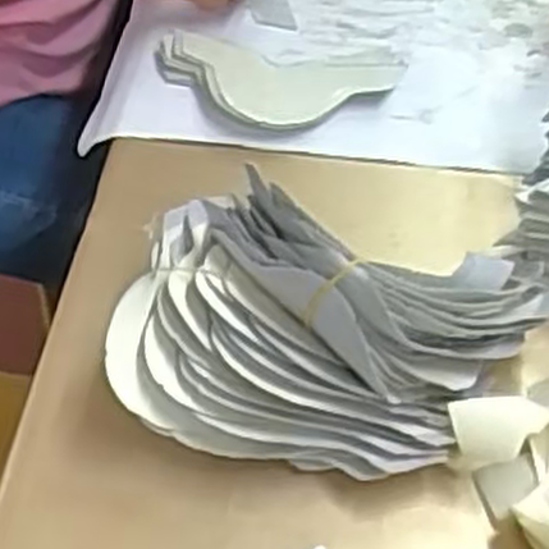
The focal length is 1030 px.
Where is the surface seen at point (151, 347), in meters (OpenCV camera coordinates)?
(-0.055, 0.033, 0.464)

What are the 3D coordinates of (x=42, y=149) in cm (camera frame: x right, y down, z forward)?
(-18.0, -9.7, 78.9)

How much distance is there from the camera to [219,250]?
19.43 inches

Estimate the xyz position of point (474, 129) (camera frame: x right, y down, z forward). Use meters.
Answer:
(0.121, -0.088, 0.626)

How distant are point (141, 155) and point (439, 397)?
9.63 inches

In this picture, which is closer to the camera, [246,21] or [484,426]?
[484,426]

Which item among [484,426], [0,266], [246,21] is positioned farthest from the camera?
[0,266]

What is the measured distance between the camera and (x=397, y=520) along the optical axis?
448mm

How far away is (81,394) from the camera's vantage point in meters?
0.479

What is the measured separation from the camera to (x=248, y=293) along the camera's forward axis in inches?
18.76

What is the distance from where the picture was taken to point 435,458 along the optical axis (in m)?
0.443

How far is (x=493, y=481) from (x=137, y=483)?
6.09 inches

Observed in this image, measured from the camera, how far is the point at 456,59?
2.208 ft

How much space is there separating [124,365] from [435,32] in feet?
1.174

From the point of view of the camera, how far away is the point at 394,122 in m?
0.624

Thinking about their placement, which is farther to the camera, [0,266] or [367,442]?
[0,266]

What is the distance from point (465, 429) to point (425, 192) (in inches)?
7.10

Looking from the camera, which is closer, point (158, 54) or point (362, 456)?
point (362, 456)

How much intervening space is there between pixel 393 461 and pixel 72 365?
0.156 meters

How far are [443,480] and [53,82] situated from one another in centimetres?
50.5

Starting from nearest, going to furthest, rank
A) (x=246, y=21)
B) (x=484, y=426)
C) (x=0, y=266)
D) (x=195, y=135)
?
1. (x=484, y=426)
2. (x=195, y=135)
3. (x=246, y=21)
4. (x=0, y=266)

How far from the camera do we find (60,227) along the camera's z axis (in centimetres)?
78.9

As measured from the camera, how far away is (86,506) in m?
0.447
